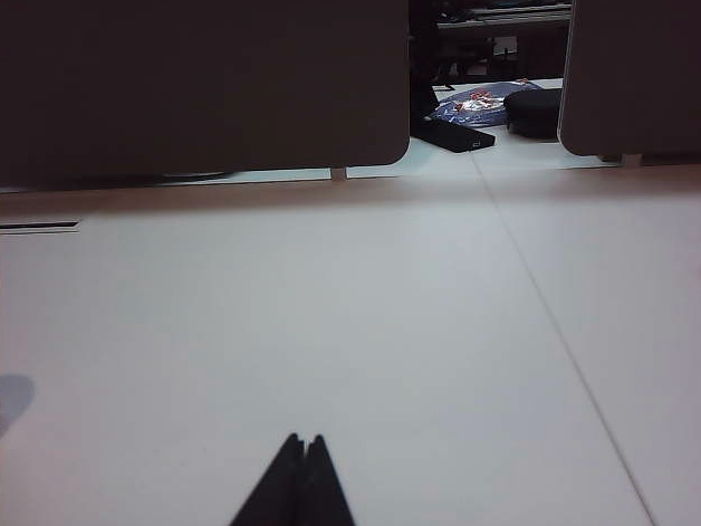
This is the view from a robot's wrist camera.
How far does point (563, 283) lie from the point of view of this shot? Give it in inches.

roughly 17.5 in

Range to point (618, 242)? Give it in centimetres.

roughly 50.5 cm

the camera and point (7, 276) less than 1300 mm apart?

yes

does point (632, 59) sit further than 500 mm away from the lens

yes

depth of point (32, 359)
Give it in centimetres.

roughly 40.3 cm

